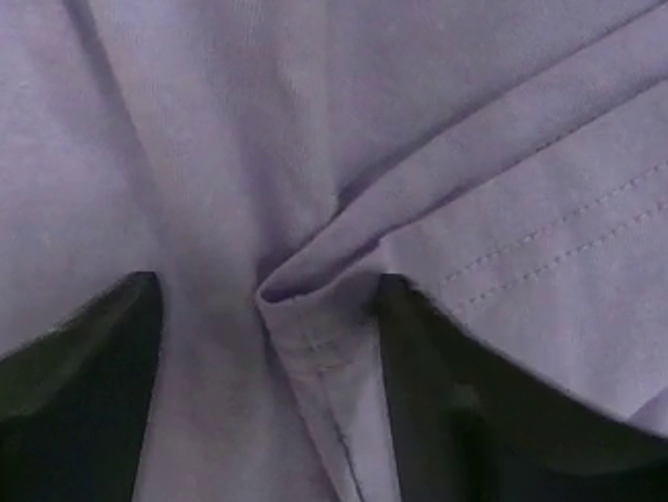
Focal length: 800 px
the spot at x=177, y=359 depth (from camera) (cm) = 15.8
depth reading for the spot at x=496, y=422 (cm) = 8.0
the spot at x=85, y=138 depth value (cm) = 14.4
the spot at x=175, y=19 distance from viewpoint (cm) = 13.5
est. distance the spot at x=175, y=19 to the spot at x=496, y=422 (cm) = 9.0
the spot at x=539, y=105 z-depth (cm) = 15.2
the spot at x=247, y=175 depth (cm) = 14.7
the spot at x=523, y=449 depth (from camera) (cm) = 7.0
